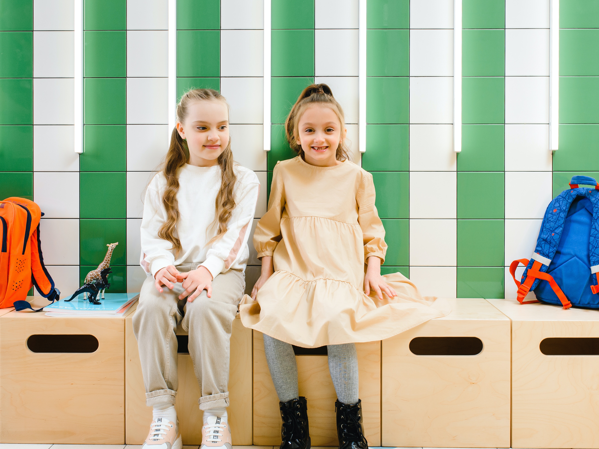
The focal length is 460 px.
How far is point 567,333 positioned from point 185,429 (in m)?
1.32

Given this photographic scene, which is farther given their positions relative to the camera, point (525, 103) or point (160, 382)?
point (525, 103)

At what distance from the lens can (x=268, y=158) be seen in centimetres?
196

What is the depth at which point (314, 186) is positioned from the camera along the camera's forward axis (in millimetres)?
1735

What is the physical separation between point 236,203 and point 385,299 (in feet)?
2.10

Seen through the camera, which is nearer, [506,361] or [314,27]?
[506,361]

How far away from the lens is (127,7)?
6.47 ft

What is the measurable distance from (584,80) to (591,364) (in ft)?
3.81

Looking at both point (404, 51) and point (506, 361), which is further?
point (404, 51)

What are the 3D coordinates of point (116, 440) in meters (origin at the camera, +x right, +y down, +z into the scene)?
(-0.63, 0.74, 1.60)

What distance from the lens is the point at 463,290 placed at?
6.37 feet

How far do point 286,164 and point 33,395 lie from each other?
1.20 m

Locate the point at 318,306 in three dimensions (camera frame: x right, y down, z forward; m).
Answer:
(0.06, 0.26, 1.48)

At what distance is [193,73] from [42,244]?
0.97 meters

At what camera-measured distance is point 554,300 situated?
1.76 metres

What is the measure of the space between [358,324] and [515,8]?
4.88 ft

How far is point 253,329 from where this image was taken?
59.5 inches

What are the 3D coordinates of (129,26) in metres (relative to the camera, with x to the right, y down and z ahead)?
(-0.72, -0.84, 1.98)

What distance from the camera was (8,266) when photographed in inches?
70.4

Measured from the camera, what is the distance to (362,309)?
5.03 ft

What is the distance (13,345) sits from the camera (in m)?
1.60
